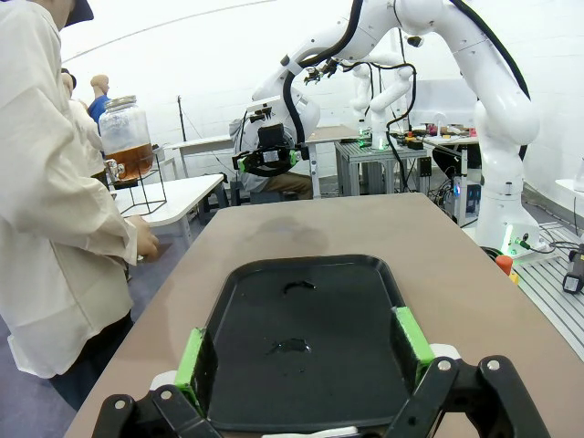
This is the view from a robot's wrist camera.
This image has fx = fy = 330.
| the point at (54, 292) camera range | 41 centimeters |
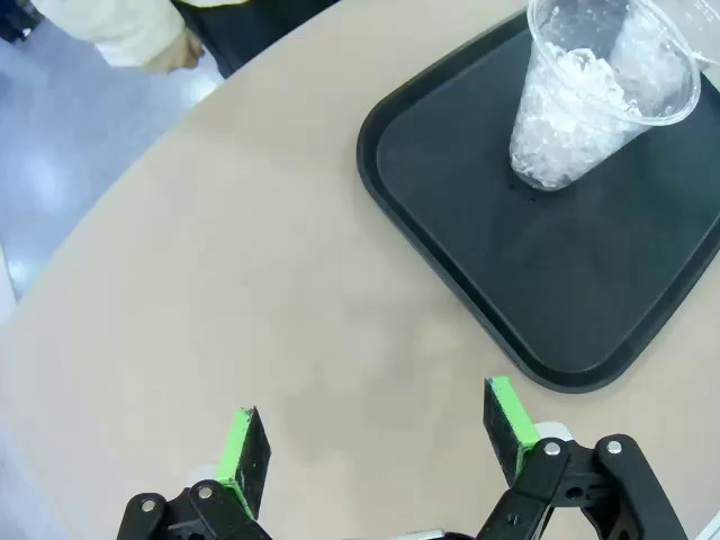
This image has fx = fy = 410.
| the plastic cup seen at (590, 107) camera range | 15 centimeters |
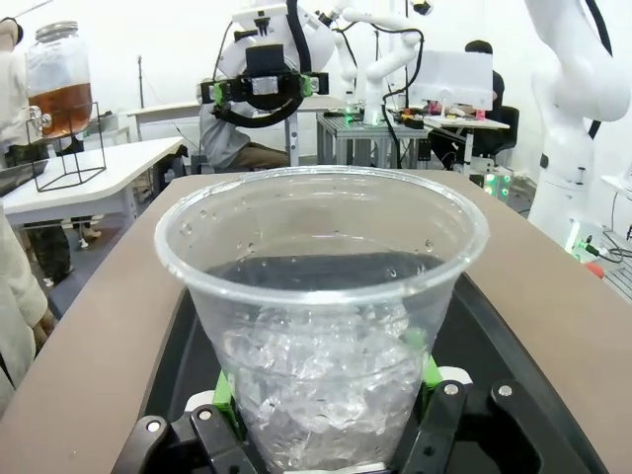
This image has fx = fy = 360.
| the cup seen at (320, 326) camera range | 7 centimeters |
